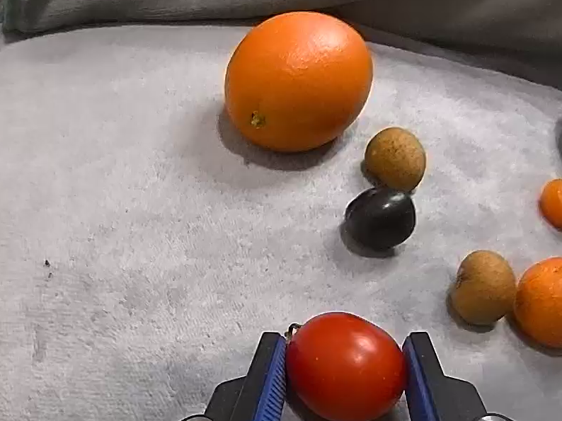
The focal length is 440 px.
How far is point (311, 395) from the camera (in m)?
0.11
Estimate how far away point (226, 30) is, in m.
0.26
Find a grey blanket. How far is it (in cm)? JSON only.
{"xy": [61, 246], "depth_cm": 13.3}
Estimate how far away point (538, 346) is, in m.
0.16
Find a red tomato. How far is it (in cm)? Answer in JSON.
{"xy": [344, 364], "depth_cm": 10.7}
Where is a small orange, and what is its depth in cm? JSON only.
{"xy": [560, 298], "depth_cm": 14.8}
